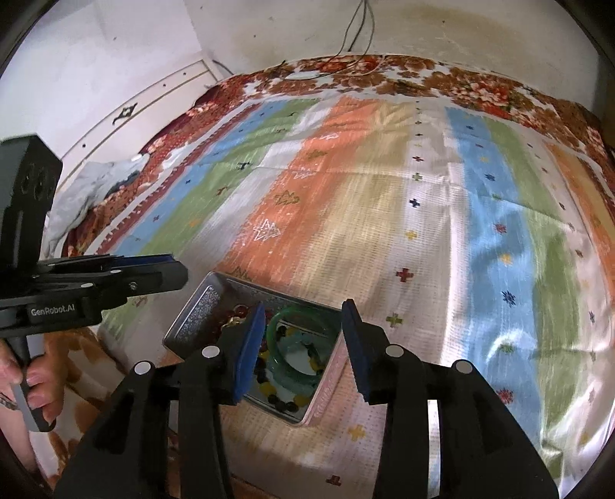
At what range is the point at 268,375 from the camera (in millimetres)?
203

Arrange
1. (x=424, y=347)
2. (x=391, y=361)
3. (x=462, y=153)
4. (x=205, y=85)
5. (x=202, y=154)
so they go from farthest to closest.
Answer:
(x=205, y=85)
(x=202, y=154)
(x=462, y=153)
(x=424, y=347)
(x=391, y=361)

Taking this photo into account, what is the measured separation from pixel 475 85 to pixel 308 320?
94.9cm

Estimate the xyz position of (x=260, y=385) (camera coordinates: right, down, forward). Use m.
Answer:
(-0.045, 0.128, 0.197)

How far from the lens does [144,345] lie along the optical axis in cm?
24.0

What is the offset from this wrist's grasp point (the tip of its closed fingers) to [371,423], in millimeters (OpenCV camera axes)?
(54, 110, 27)

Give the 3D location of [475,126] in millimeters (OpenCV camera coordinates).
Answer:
(427, -318, 422)

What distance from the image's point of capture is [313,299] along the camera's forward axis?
0.253 meters

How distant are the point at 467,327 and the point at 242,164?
0.477 m

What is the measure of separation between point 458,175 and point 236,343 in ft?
1.293

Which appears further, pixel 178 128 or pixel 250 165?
pixel 178 128

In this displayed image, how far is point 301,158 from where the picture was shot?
1.404 ft

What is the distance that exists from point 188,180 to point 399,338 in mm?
520

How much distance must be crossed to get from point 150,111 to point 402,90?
103.4 centimetres

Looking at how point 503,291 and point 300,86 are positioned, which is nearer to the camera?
point 503,291

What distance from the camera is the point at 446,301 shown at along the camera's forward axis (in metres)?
0.210

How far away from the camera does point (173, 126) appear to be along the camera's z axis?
0.762 m

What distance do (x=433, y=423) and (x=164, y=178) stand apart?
2.357 ft

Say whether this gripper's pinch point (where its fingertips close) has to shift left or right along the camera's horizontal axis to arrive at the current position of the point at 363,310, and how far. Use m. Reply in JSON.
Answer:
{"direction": "right", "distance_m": 0.057}

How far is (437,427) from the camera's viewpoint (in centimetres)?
13.8

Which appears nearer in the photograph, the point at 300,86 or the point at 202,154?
the point at 202,154

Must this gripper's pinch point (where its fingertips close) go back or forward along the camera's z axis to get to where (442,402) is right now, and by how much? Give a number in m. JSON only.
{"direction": "back", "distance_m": 0.074}

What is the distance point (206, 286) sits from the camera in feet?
0.697

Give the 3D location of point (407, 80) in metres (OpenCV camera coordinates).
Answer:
(0.354, -0.601, 0.614)

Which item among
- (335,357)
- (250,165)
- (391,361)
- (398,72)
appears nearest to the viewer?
(391,361)

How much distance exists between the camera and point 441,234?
266 millimetres

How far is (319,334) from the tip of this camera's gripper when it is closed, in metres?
0.099
